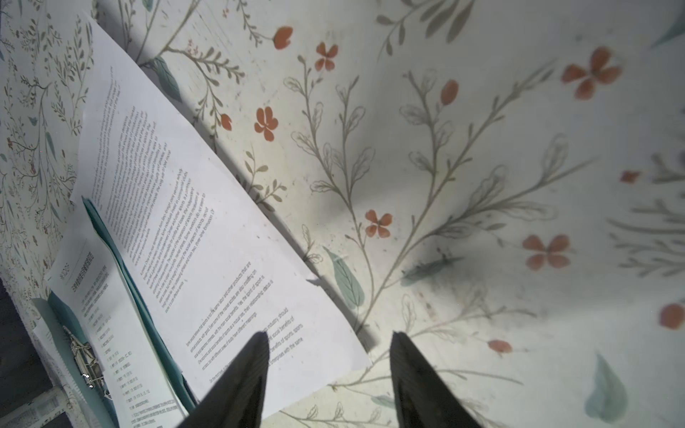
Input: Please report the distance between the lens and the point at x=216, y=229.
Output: 17.1 centimetres
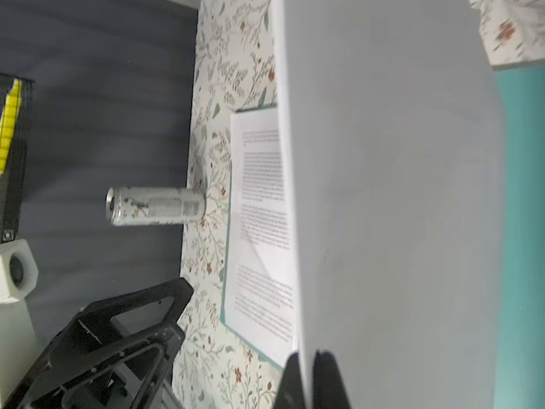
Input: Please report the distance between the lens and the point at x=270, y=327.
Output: 51.9 centimetres
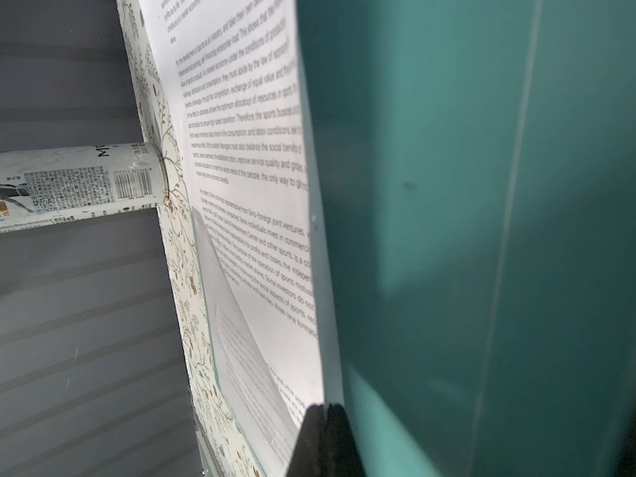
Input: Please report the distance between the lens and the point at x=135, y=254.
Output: 43.5 centimetres
